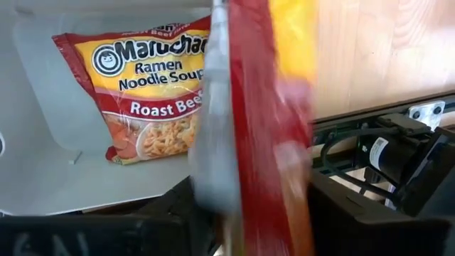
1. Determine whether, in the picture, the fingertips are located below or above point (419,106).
Below
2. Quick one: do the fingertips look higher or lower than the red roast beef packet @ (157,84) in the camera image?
Lower
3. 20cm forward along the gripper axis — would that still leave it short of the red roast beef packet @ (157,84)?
No
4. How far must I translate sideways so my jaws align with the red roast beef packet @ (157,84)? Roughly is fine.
7cm to the left
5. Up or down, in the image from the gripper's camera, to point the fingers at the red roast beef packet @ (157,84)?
Up
